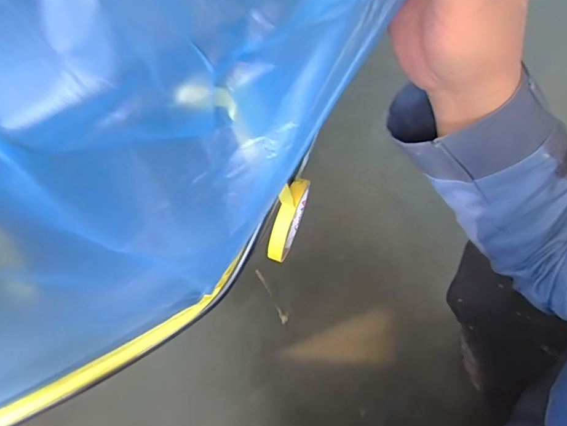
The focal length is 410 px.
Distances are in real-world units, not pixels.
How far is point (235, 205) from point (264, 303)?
1.877ft

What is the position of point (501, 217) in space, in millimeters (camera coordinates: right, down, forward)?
(165, 4, 312)

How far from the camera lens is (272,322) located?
2.601 ft

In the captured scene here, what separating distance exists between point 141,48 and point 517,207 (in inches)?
10.81

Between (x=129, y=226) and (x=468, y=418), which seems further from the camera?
(x=468, y=418)

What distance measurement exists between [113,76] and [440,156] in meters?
0.213

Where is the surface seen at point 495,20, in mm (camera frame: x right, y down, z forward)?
(101, -91, 197)

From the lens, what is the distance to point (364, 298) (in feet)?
2.595

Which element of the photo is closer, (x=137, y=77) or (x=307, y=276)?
(x=137, y=77)

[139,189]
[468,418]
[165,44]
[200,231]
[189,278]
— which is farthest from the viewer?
[468,418]

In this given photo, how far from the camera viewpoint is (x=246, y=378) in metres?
0.760

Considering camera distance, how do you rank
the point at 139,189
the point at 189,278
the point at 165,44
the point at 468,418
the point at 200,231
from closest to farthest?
the point at 165,44 → the point at 139,189 → the point at 200,231 → the point at 189,278 → the point at 468,418

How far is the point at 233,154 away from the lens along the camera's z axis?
23.9 cm

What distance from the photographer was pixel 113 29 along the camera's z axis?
0.142m

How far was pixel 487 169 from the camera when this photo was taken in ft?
0.933

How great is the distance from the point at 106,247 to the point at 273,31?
143mm

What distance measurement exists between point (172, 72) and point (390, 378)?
720 mm

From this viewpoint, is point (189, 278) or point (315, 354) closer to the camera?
point (189, 278)

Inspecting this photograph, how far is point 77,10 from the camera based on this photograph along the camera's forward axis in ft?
0.442

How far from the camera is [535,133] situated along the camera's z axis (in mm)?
263

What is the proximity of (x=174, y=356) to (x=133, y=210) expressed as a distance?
2.020ft

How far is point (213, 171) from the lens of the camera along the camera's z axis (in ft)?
0.776

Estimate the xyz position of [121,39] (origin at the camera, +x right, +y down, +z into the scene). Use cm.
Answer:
(-5.6, -6.0, 14.5)
